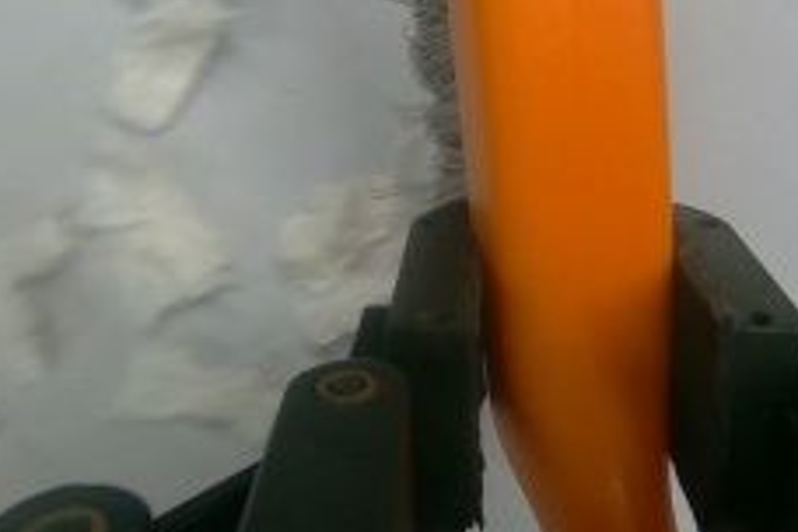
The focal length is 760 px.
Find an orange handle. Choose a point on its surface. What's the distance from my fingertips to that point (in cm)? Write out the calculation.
Where the fingertips would meet: pixel (555, 267), depth ≈ 11.2 cm
Orange handle: pixel (568, 155), depth ≈ 8.3 cm
Ahead = object depth − fingertip depth = 8.3 − 11.2 = -2.9 cm
Right of the fingertips ≈ -0.1 cm
Down from the fingertips ≈ -1.4 cm
Distance = √(ahead² + right² + down²) = √((-2.9)² + (-0.1)² + (-1.4)²) = 3.2 cm
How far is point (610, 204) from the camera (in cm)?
8.4
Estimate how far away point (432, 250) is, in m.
0.092
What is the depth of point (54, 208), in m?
0.173
